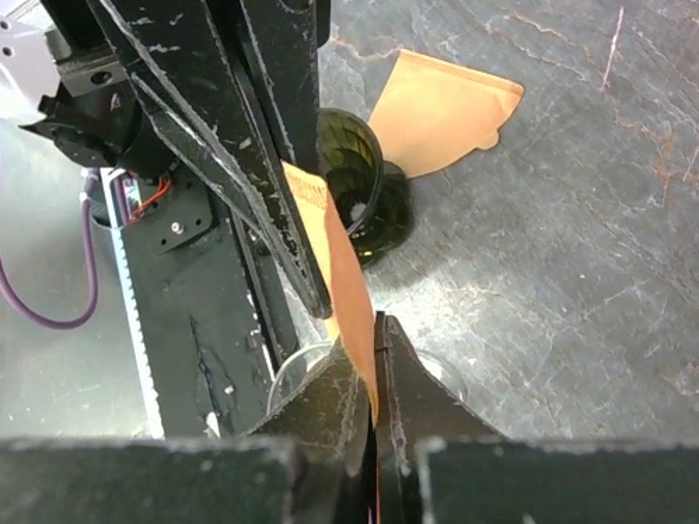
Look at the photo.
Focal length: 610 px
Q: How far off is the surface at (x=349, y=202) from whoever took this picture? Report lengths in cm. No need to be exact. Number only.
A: 43
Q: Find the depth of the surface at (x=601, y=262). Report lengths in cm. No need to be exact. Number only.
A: 40
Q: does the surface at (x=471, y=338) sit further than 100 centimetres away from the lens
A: No
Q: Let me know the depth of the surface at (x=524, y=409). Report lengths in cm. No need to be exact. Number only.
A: 40
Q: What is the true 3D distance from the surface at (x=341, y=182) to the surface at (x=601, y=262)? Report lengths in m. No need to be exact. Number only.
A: 0.19
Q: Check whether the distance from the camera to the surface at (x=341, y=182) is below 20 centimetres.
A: No
